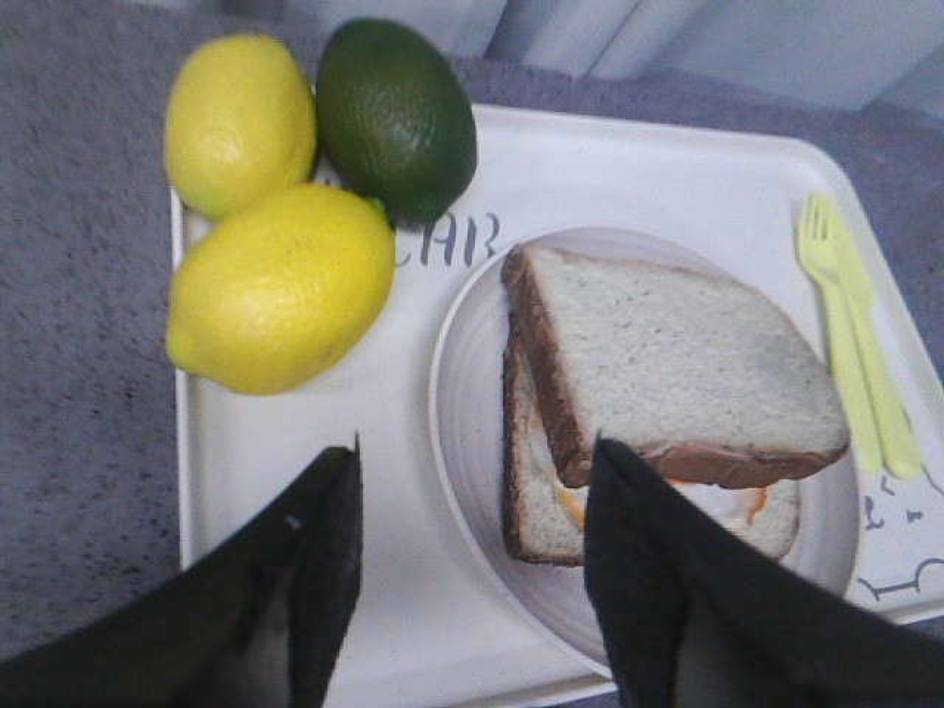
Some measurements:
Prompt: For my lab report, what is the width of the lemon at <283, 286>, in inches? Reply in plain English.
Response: The lemon at <283, 286> measures 3.3 inches across.

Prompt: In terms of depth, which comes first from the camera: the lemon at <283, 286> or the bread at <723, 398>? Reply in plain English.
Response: Comparing the lemon at <283, 286> and the bread at <723, 398>, the smaller distance from the camera belongs to the lemon.

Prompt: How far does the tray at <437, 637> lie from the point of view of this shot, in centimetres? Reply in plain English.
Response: From the viewpoint of this photo, the tray at <437, 637> is 25.9 centimetres away.

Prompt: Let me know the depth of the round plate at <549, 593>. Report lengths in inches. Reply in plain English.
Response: The round plate at <549, 593> lies at roughly 10.3 inches from the camera.

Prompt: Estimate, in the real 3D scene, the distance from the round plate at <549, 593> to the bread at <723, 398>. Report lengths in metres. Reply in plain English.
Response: The bread at <723, 398> lies at a distance from the round plate at <549, 593> of about 0.101 metres.

